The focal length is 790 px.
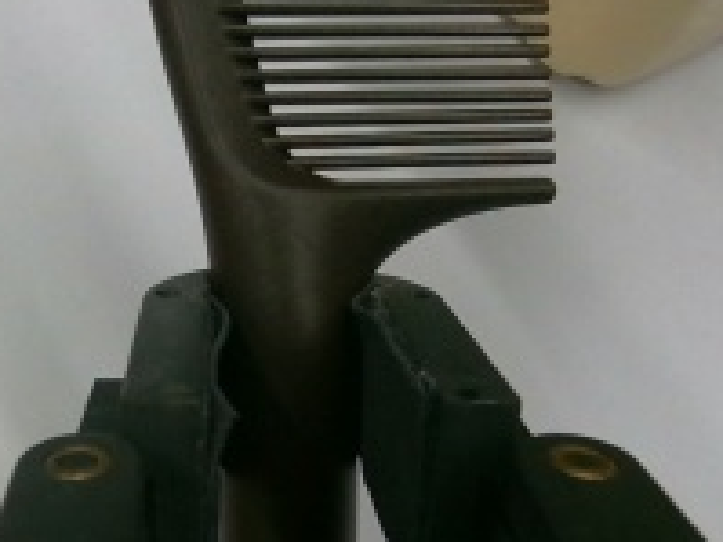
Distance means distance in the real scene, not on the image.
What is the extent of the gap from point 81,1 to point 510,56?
0.511 feet

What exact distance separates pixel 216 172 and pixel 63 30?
14.8 cm

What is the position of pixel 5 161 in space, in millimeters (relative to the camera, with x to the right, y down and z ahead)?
(-90, -28, 188)

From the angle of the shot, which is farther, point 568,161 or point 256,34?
point 568,161

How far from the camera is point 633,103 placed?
232mm

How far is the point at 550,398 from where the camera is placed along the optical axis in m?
0.200

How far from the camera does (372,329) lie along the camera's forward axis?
8.0cm

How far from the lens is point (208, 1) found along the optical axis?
0.079 m

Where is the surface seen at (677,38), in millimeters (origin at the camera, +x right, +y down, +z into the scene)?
(72, -54, 201)

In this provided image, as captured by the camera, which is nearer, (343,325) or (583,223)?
(343,325)

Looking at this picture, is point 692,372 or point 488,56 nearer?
point 488,56

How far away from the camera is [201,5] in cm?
7.9

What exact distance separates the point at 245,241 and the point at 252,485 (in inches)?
1.01

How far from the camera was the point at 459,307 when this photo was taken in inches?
7.96

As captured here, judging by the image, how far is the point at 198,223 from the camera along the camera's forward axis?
0.194 m

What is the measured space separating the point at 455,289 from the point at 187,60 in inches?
5.24

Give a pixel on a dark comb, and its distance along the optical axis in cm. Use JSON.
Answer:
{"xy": [361, 60], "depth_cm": 8.5}

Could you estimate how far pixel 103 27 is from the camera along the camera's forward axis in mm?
205
